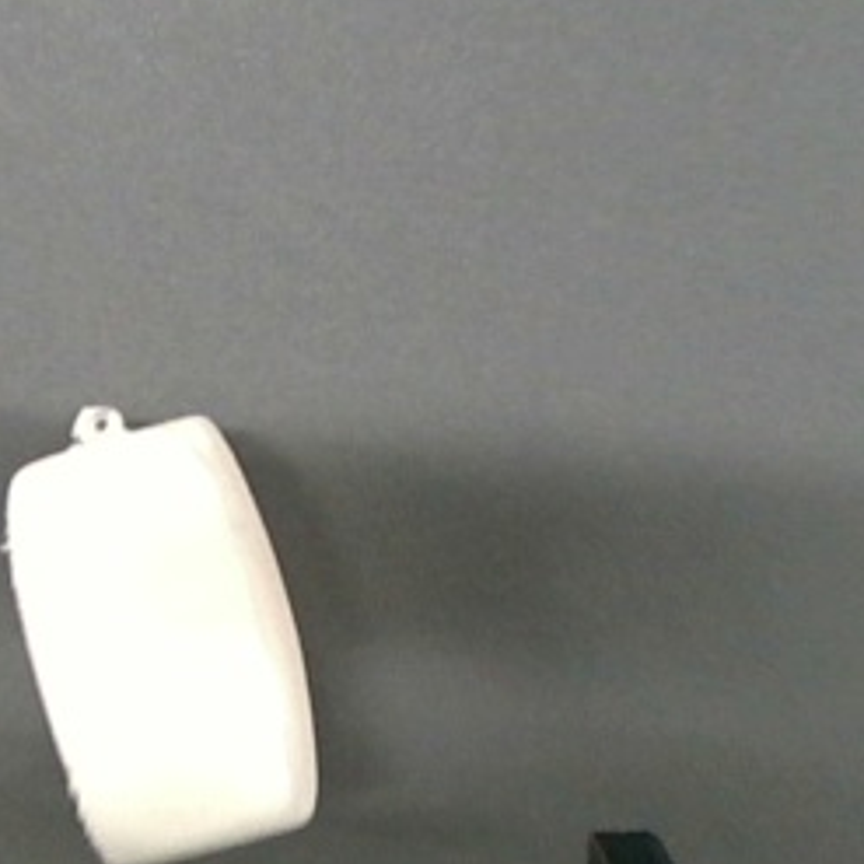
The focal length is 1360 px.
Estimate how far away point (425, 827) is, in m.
0.23
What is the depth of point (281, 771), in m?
0.19
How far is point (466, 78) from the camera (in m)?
0.21
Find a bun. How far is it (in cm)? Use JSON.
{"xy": [169, 645], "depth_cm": 18.5}
